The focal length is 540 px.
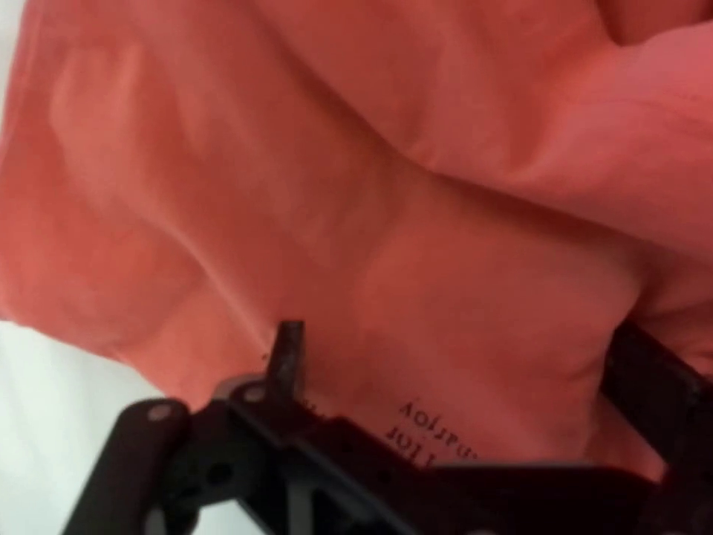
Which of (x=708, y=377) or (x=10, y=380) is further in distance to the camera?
(x=10, y=380)

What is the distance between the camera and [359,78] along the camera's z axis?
135 mm

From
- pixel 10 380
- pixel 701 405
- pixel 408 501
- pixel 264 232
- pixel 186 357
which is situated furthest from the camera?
pixel 10 380

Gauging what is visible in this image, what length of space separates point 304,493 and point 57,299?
12.1 cm

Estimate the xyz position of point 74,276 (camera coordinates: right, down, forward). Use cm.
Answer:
(-9.0, 0.3, 17.2)

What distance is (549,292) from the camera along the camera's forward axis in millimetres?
140

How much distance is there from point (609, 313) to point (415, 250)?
51 millimetres

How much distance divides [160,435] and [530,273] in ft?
0.31

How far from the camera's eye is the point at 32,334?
24.8cm

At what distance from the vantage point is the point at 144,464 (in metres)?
0.09

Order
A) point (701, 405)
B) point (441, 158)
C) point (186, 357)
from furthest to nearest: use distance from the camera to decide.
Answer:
point (186, 357) > point (441, 158) > point (701, 405)

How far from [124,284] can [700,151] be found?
6.20 inches

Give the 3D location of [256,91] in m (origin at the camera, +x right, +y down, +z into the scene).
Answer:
(-0.026, -0.047, 0.144)

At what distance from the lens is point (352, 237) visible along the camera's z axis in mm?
155

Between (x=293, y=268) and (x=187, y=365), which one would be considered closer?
(x=293, y=268)

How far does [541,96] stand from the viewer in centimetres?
12.9

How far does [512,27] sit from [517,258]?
5.5 cm

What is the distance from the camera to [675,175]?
4.44 inches

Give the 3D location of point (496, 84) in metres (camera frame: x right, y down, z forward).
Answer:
(0.033, -0.043, 0.128)

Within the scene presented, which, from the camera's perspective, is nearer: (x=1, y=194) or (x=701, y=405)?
(x=701, y=405)

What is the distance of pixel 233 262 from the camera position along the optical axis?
0.509 ft

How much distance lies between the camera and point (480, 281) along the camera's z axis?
14.4 cm
